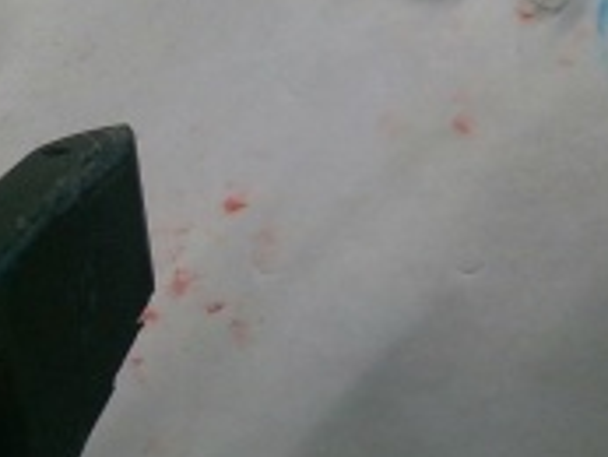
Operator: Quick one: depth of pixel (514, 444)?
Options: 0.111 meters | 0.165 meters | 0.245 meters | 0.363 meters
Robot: 0.111 meters
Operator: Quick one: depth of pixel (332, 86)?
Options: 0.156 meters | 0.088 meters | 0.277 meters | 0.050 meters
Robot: 0.156 meters
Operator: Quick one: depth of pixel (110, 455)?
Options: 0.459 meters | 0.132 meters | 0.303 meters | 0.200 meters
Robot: 0.132 meters
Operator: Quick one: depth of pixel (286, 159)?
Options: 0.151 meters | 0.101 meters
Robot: 0.151 meters
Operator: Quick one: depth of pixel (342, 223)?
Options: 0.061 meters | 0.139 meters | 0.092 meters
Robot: 0.139 meters
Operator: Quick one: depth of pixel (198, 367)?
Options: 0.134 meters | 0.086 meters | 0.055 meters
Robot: 0.134 meters
